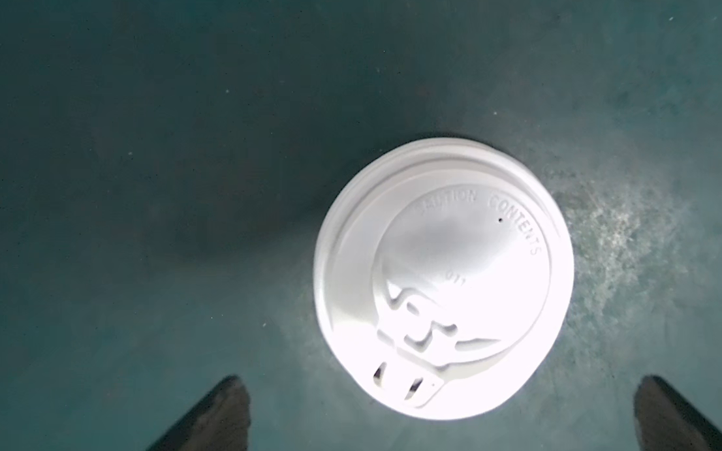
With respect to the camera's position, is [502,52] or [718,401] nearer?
[502,52]

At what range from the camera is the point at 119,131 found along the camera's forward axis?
15.3 cm

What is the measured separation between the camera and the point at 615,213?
0.490 ft

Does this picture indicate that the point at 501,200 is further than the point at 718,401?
No

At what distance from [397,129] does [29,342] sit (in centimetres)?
13.9

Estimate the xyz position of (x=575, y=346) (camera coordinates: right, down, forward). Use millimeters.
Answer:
(83, 44, 165)

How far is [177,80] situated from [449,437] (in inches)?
6.05

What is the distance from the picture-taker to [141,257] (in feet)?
0.54

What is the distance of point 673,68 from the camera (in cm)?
13.4

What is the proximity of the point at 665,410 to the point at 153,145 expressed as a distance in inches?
6.10

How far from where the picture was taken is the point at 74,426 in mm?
182

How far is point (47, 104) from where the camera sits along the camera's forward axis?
5.99 inches

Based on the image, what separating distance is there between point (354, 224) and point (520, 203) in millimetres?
53

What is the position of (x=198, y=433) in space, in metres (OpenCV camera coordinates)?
(-0.027, 0.034, 0.090)

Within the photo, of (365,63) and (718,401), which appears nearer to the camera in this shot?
(365,63)

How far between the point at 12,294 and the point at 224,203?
0.238 feet

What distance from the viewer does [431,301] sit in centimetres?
14.8

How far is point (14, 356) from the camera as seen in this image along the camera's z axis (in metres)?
0.18

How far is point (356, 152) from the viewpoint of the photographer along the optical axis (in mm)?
150

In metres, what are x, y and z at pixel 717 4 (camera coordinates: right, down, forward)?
(0.125, -0.072, 0.126)
